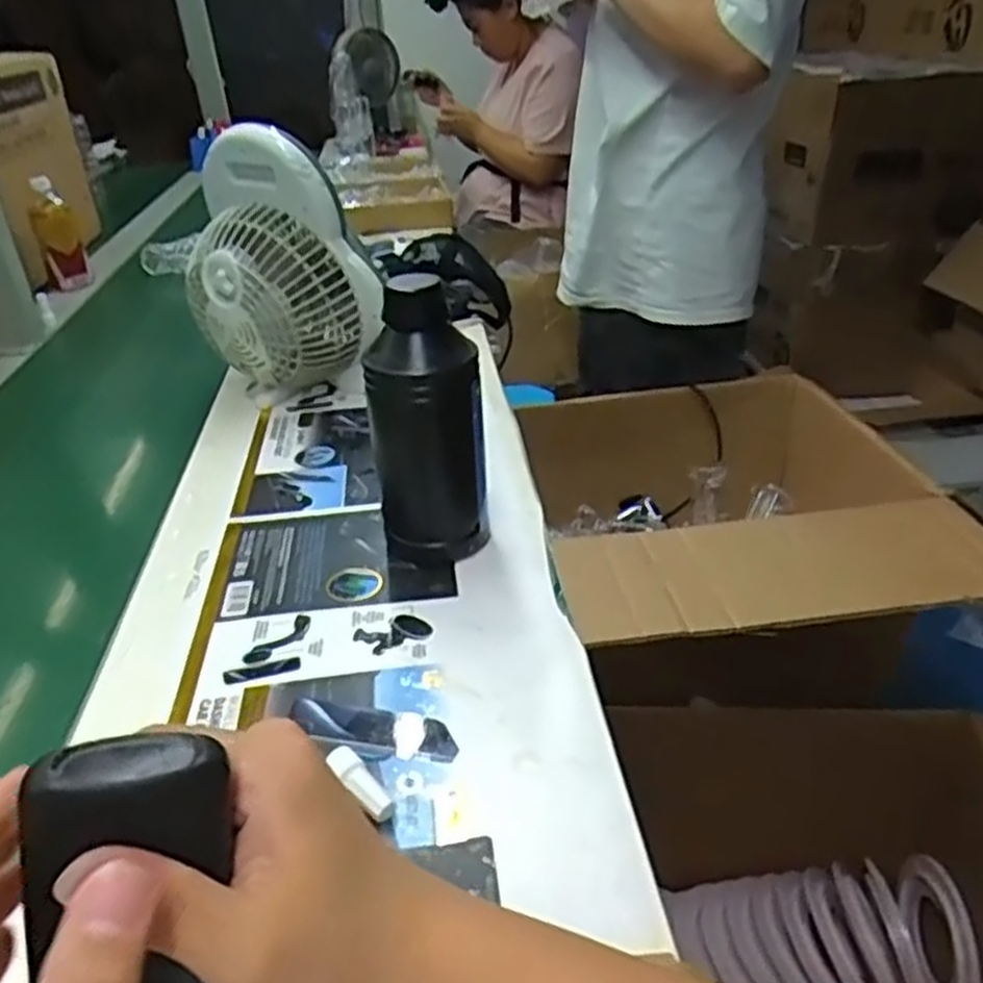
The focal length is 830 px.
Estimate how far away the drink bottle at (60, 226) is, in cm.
141.3
